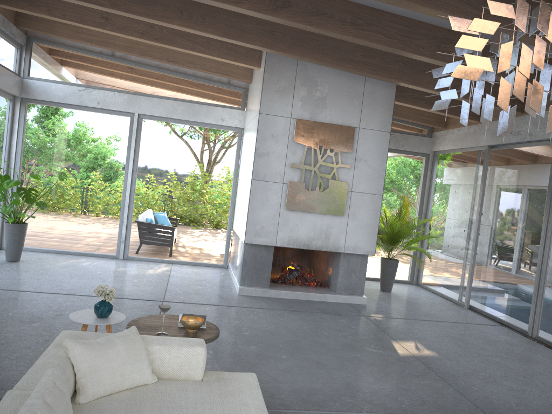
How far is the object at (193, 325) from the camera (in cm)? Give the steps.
Edges: (180, 321), (204, 321)
Real size ≈ 18.2 cm
Size in the image = 204 − 180 = 24 px
Focal length ≈ 480 px
Distance from the camera = focal length × real size / size in the image = 480 × 18.2 / 24 = 364.0 cm
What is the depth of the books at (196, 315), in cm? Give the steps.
Edges: (178, 320), (206, 321)
Real size ≈ 22.8 cm
Size in the image = √((206 − 178)² + (321 − 320)²) = 28 px
Distance from the camera = focal length × real size / size in the image = 480 × 22.8 / 28 = 390.9 cm
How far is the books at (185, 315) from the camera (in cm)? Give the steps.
Edges: (178, 320), (206, 322)
Real size ≈ 22.9 cm
Size in the image = √((206 − 178)² + (322 − 320)²) = 28 px
Distance from the camera = focal length × real size / size in the image = 480 × 22.9 / 28 = 392.6 cm
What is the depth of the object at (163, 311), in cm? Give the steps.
Edges: (165, 304), (162, 335)
Real size ≈ 23.7 cm
Size in the image = √((165 − 162)² + (335 − 304)²) = 31 px
Distance from the camera = focal length × real size / size in the image = 480 × 23.7 / 31 = 367.0 cm
